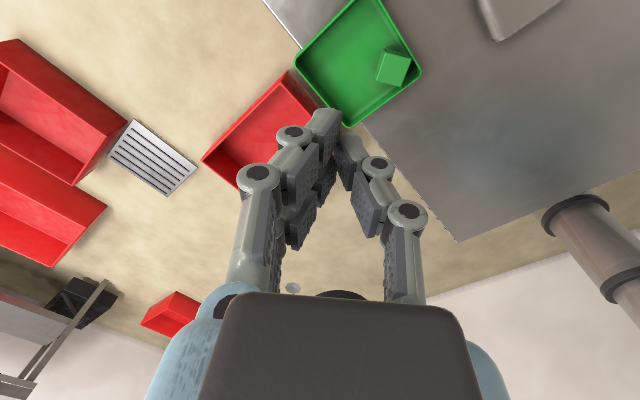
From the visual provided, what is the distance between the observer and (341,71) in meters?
0.393

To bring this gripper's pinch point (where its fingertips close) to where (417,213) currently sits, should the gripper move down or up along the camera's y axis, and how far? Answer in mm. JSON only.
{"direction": "down", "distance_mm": 29}

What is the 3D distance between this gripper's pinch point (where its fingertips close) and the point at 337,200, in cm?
159.6

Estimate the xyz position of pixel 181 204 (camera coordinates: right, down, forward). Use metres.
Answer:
(-0.938, 0.030, 1.843)

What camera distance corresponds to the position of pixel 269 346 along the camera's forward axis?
0.032 meters

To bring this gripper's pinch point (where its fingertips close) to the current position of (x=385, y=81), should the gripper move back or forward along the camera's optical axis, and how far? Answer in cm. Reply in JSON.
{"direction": "forward", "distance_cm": 22.9}

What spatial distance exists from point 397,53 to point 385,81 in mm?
36

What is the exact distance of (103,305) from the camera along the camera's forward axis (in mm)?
2475

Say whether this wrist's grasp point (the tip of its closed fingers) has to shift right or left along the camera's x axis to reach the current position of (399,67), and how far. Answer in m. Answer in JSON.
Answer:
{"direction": "right", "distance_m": 0.097}

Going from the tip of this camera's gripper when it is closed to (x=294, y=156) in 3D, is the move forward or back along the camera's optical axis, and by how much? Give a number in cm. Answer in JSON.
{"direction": "back", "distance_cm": 4.2}

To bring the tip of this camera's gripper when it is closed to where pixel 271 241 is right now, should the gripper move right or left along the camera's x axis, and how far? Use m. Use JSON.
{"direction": "left", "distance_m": 0.023}

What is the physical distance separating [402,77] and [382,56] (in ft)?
0.126

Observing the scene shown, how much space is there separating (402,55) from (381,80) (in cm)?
3.9

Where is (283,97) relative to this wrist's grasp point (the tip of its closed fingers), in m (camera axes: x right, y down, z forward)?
(-0.187, -0.476, 1.184)

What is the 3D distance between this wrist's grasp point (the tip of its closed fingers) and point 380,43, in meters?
0.301

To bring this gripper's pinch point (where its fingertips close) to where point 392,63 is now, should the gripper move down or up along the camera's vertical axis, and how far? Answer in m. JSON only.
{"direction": "up", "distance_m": 0.156}

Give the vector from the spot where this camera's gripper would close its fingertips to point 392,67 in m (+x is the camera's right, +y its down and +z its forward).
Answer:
(0.088, -0.152, 0.218)

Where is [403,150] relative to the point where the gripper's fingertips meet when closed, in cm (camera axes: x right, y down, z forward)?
(13.6, -6.2, 32.8)

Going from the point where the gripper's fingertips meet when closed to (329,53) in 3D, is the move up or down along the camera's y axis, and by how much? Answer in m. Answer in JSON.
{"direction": "up", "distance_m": 0.180}

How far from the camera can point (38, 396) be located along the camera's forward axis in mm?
2566
